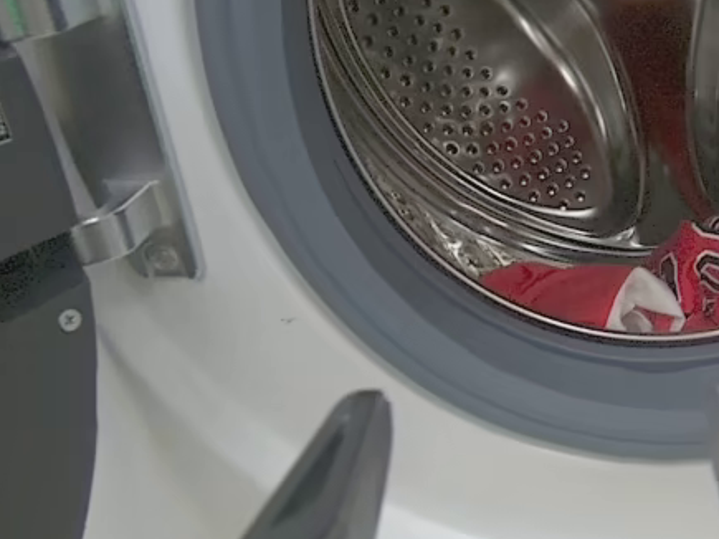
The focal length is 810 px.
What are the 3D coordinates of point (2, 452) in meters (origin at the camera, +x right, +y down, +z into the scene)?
(-0.114, 0.061, 0.297)

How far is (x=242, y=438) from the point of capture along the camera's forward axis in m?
0.393

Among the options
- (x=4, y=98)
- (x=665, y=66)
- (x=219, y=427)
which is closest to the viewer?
(x=4, y=98)

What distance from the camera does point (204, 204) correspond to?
0.350 meters

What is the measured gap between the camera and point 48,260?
12.12 inches

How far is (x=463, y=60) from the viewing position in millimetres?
694

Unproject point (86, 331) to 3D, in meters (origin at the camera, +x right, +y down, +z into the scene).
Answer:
(-0.093, 0.023, 0.317)

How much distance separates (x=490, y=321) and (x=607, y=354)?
0.208 ft

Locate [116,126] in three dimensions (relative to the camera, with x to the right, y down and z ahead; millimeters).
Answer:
(-85, -50, 335)

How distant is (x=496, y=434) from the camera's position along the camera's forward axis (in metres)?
0.371

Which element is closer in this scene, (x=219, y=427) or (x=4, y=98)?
(x=4, y=98)

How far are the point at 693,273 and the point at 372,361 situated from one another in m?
0.226

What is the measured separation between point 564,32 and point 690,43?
10.1cm

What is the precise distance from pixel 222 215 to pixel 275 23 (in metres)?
0.081

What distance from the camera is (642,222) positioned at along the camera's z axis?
0.710 m

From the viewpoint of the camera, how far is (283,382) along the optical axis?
0.385 metres

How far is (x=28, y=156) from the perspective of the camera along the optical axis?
290 mm

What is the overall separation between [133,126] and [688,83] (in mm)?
473

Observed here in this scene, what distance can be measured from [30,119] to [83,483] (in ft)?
0.421

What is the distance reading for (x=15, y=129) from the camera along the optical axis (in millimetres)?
285

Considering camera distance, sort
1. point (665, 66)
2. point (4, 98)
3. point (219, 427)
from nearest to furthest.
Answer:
point (4, 98) → point (219, 427) → point (665, 66)

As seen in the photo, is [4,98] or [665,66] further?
[665,66]
